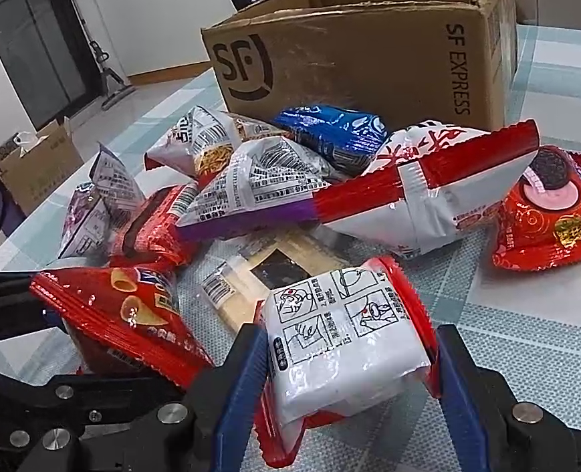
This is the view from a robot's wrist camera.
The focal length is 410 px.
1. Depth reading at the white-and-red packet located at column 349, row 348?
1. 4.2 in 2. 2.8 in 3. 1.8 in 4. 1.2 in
1
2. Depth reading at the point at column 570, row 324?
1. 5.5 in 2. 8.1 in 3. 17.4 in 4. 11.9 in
1
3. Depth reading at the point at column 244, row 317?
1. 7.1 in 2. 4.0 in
1
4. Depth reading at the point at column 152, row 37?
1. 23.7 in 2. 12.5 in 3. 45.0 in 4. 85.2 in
4
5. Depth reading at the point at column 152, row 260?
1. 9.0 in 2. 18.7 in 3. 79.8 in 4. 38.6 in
1
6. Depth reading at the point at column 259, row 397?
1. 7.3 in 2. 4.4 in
2
